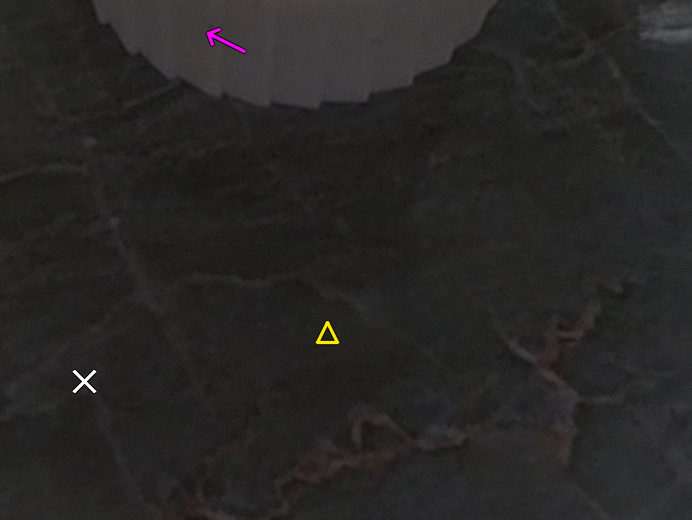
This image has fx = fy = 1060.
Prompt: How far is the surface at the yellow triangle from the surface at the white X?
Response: 1.9 cm

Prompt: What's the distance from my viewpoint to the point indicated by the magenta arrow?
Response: 8.2 cm

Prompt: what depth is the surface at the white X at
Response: 7.8 cm

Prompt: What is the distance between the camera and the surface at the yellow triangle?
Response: 8.2 cm

